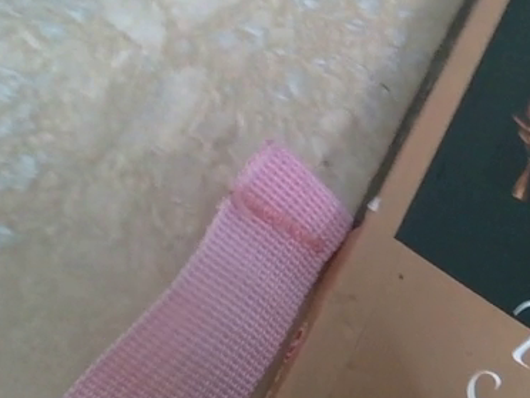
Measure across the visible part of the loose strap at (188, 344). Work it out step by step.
Actual span ~ 2.4 cm
Endpoints: (148, 311), (249, 394)
Apparent span = sqrt((249 - 148)**2 + (394 - 311)**2) = 131 px
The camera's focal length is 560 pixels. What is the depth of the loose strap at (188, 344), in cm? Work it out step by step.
Distance from the camera = focal length * actual span / apparent span = 560 * 2.4 / 131 = 10.3 cm
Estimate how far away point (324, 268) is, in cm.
11.2
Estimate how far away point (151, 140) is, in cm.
10.3
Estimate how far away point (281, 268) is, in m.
0.109
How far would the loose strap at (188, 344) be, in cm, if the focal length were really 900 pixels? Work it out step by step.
Distance from the camera = focal length * actual span / apparent span = 900 * 2.4 / 131 = 16.5 cm
